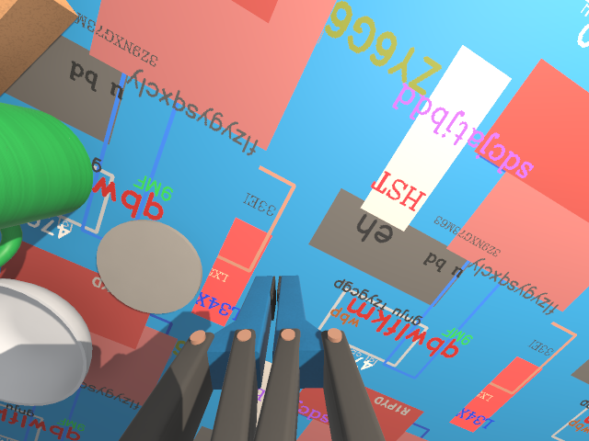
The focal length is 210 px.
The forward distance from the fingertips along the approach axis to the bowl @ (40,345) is 82 mm.
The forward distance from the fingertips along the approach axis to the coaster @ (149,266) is 79 mm.
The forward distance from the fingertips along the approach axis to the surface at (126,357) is 86 mm.
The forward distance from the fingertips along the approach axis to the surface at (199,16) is 79 mm.
